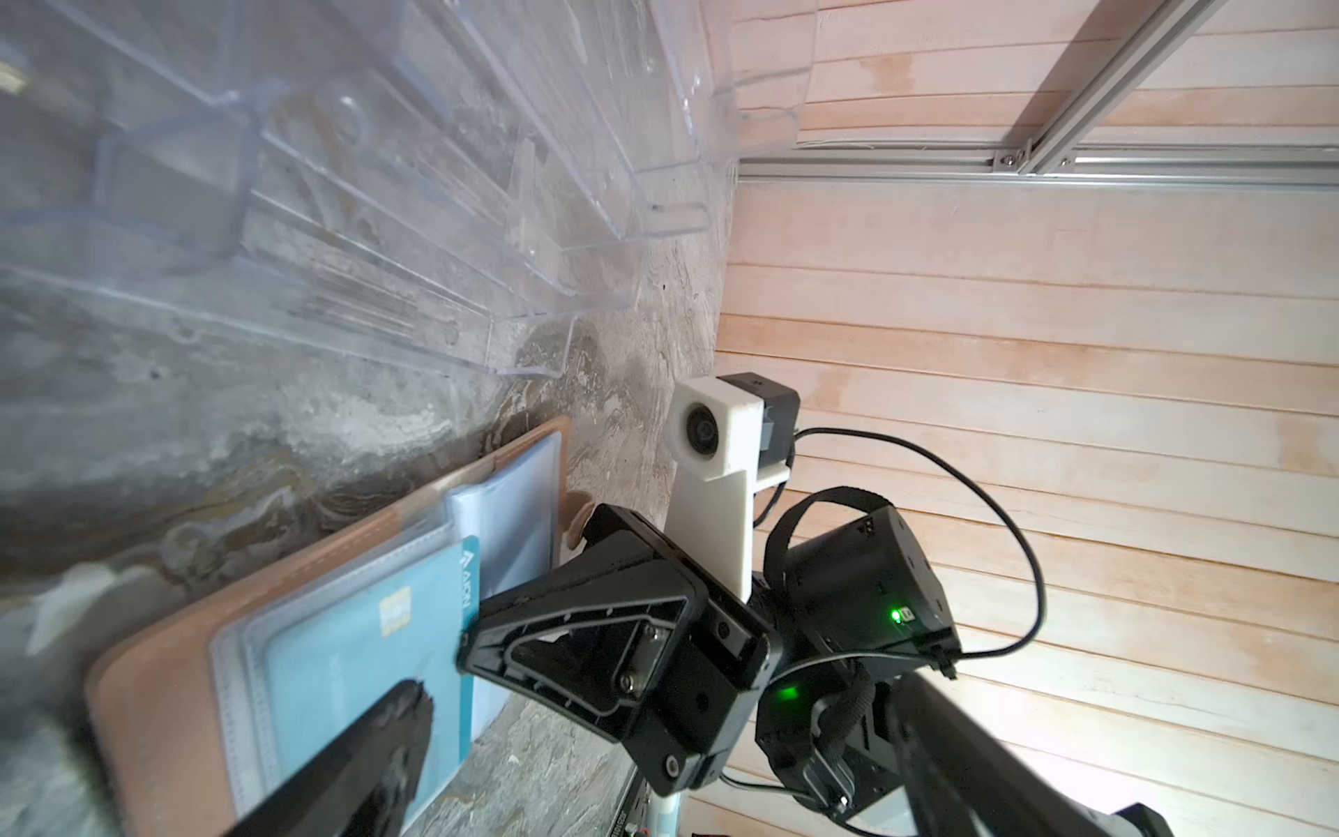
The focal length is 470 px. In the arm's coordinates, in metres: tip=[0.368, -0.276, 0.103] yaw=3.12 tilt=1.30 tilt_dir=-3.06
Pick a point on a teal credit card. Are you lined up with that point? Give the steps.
Teal credit card: pixel (383, 637)
Going straight down, the gripper lands at: (355, 618)
Offset right in the image ≈ 0.005 m
Offset up in the image ≈ -0.011 m
Image right, in the arm's axes = (cos(yaw), sin(yaw)) = (cos(3.12), sin(3.12)) = (-1.000, 0.022)
Image up, in the arm's axes = (-sin(yaw), cos(yaw)) = (-0.022, -1.000)
Move = offset right × image right + offset up × image up = 0.005 × (-1.000, 0.022) + (-0.011) × (-0.022, -1.000) = (-0.005, 0.011) m
New position = tip + move = (0.368, -0.276) + (-0.005, 0.011) = (0.363, -0.265) m
Length of the move = √((-0.005)² + 0.011²) = 0.012 m
Lined up (within 0.02 m)? 0.012 < 0.02, so yes
